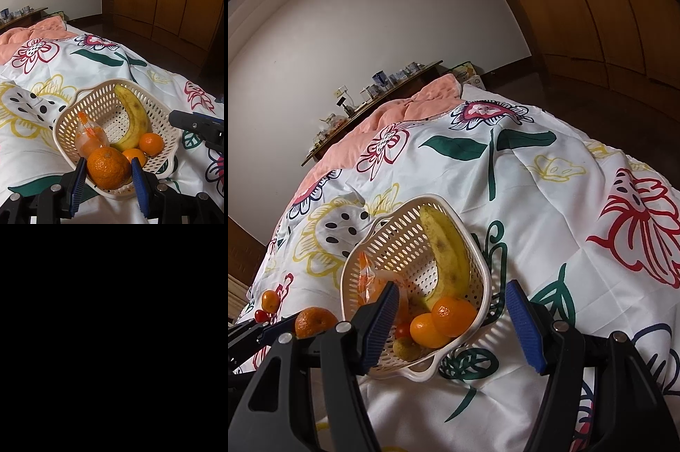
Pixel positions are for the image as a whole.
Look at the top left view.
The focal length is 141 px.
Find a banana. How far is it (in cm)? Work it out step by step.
Pixel: (135, 114)
Endpoints: (130, 148), (133, 93)
Size in pixels = sqrt((133 - 130)^2 + (148 - 93)^2) = 55 px
True size: about 9.3 cm
Distance from the camera = focal length * true size / size in pixels = 141 * 9.3 / 55 = 23.8 cm
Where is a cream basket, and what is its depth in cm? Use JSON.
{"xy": [164, 114], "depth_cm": 22.3}
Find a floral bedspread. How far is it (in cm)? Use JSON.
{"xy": [22, 136], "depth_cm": 16.3}
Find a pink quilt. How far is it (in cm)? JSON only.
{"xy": [18, 38], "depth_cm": 63.2}
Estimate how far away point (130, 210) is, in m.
0.139
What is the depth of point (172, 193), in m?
0.067
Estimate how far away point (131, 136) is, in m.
0.234
